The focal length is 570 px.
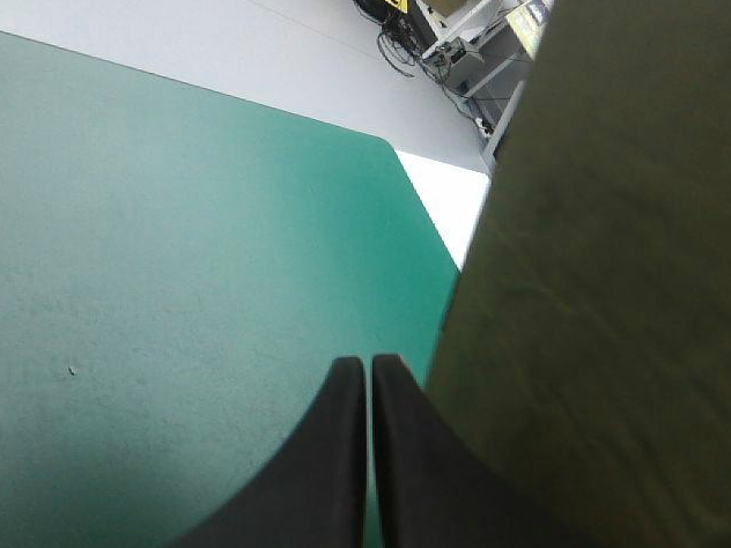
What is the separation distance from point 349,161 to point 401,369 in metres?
0.766

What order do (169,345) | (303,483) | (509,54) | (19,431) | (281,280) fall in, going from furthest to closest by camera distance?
(509,54) → (281,280) → (169,345) → (19,431) → (303,483)

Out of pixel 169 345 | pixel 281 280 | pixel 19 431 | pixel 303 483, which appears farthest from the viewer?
pixel 281 280

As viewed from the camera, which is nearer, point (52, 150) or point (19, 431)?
point (19, 431)

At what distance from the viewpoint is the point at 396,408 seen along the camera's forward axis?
9.3 centimetres

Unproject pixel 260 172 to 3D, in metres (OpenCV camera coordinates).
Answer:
(-0.124, -0.120, 0.673)

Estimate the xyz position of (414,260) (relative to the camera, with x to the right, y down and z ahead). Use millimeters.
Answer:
(72, -20, 840)

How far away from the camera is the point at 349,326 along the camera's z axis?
645 millimetres

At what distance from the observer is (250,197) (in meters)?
0.635

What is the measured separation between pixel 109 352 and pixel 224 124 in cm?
34.0

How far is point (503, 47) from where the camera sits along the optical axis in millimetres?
4326

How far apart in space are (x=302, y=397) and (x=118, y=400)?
0.174 m

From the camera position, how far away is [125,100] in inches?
22.43

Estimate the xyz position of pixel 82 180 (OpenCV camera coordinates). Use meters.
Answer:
(-0.239, -0.079, 0.483)

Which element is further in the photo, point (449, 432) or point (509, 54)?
point (509, 54)

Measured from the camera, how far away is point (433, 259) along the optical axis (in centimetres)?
88.7

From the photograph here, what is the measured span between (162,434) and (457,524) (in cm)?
40.1

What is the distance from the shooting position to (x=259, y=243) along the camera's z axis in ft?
1.990

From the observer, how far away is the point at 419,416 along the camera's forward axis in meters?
0.091

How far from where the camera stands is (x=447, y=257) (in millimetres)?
931

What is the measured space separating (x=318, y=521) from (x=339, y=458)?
16 mm

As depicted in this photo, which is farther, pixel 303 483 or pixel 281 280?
pixel 281 280
